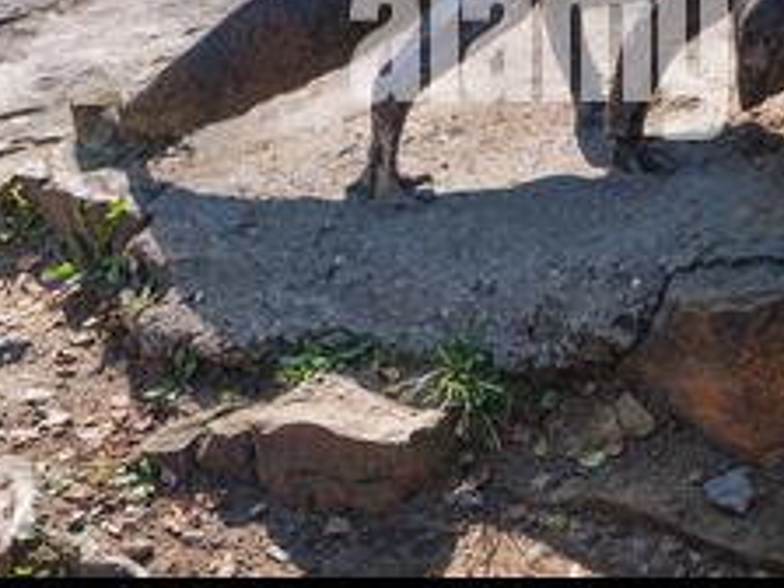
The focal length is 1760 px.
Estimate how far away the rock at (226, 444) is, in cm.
449.0
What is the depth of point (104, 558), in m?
4.24
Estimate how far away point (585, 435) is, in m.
4.42
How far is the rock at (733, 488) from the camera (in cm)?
420.1
